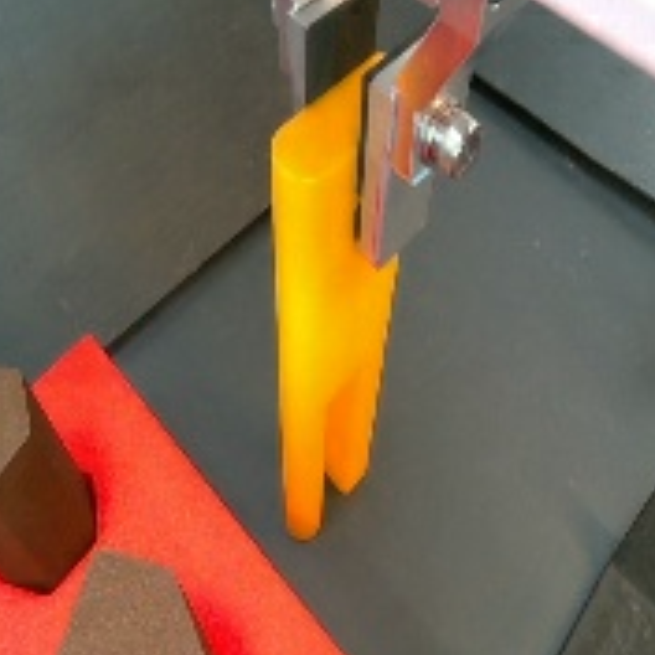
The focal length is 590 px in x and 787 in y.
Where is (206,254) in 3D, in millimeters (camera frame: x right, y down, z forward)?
(-62, -28, 298)

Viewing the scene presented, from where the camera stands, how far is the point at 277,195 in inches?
5.41

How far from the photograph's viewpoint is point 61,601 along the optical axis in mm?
182

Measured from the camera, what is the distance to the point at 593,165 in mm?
337

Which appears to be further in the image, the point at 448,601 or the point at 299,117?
the point at 448,601

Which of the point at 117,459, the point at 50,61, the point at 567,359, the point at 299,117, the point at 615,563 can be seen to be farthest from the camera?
the point at 567,359

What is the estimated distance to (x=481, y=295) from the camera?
29.7cm

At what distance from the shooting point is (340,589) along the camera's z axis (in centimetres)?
23.3

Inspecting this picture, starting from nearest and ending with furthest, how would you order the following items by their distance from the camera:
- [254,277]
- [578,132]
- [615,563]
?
[615,563] → [254,277] → [578,132]

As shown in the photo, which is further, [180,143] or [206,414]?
[180,143]

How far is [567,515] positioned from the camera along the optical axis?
24.6 centimetres

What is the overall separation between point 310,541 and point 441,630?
5.7 centimetres

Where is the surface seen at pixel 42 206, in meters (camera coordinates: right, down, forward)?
(-0.128, -0.041, 0.258)

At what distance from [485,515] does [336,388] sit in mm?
97

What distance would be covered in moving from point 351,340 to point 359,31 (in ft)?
0.222

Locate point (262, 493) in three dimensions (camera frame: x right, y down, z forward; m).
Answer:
(-0.028, 0.053, 0.251)

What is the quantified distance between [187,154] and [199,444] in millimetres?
109

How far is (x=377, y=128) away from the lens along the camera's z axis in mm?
122

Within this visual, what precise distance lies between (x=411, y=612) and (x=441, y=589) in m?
0.014

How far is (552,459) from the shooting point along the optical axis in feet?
0.843

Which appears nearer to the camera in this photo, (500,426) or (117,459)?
(117,459)

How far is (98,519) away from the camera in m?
0.194

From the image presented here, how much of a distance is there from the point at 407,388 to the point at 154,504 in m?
0.125
